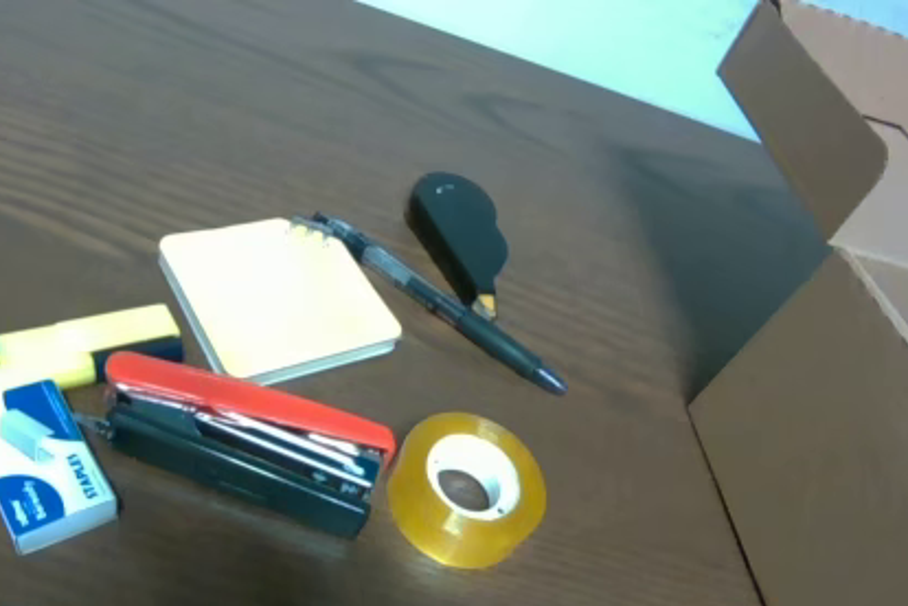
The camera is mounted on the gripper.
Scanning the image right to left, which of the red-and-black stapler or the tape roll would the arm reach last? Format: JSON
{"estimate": "the red-and-black stapler"}
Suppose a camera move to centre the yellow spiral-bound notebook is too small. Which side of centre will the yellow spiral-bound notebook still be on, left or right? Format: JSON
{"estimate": "left"}
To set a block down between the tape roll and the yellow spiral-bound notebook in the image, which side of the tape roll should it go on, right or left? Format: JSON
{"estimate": "left"}
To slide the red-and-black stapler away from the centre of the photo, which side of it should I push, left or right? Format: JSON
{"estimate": "right"}
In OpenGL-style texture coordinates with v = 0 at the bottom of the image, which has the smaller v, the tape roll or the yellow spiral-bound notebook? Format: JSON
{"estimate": "the tape roll"}
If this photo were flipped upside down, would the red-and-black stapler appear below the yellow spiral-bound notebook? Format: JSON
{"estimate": "no"}
